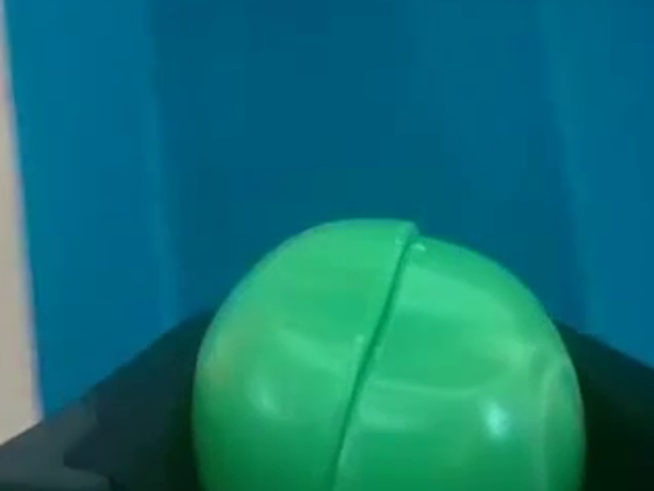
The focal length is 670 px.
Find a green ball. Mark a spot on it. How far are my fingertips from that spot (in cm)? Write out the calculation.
Where the fingertips would meet: pixel (358, 352), depth ≈ 10.9 cm
Green ball: pixel (388, 417), depth ≈ 6.8 cm
Forward = object depth − fingertip depth = 6.8 − 10.9 = -4.1 cm
Right of the fingertips ≈ -0.1 cm
Down from the fingertips ≈ 0.0 cm
Distance = √(forward² + right² + down²) = √((-4.1)² + (-0.1)² + 0.0²) = 4.1 cm
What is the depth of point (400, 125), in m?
0.182
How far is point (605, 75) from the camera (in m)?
0.177
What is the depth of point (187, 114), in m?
0.184
